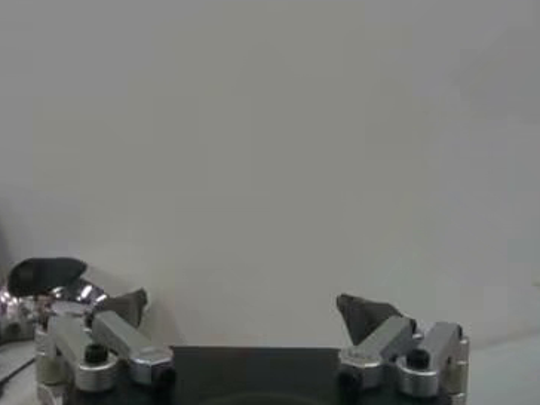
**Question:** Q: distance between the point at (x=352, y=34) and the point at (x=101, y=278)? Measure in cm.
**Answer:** Roughly 52.7 cm.

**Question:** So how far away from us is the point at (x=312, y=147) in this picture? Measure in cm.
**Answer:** Roughly 70.3 cm.

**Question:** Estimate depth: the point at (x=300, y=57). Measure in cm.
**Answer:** Roughly 69.1 cm.

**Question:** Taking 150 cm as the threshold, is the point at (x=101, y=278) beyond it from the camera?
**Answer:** No.

